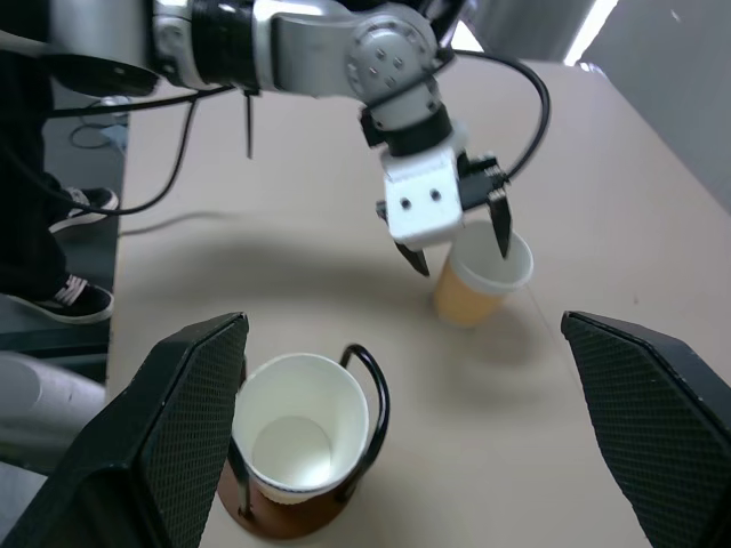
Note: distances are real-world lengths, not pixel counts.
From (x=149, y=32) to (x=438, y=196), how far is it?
0.202 metres

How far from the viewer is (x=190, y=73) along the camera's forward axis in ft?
0.942

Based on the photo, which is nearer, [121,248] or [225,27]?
[225,27]

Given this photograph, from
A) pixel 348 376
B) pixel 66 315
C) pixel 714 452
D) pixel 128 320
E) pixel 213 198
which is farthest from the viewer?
pixel 66 315

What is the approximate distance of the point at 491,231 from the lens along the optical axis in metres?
0.383

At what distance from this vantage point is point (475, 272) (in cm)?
39.2

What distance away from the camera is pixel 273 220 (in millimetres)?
457

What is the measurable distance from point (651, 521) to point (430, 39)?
0.262 metres

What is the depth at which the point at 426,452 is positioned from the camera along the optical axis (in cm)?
35.0

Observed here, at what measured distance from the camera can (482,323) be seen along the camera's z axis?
0.431 metres

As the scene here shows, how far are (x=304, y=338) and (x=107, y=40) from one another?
0.252 meters

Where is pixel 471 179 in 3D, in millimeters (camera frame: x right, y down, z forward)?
(68, -58, 271)

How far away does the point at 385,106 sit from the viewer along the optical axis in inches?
11.08

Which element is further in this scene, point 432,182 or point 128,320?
point 128,320

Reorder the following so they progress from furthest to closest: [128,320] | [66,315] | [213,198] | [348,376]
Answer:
[66,315] → [213,198] → [128,320] → [348,376]

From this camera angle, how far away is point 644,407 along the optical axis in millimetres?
75

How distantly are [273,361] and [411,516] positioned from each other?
16.3cm

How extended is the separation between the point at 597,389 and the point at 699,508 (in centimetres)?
2.8

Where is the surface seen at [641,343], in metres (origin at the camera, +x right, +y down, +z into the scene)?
(0.050, 0.012, 0.078)

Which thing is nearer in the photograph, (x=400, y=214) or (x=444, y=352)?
(x=400, y=214)

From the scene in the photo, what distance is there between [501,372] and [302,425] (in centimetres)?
18.6

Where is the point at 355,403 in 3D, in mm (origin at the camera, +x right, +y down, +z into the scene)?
(-2, 77, 268)

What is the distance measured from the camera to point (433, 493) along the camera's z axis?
33.3 cm
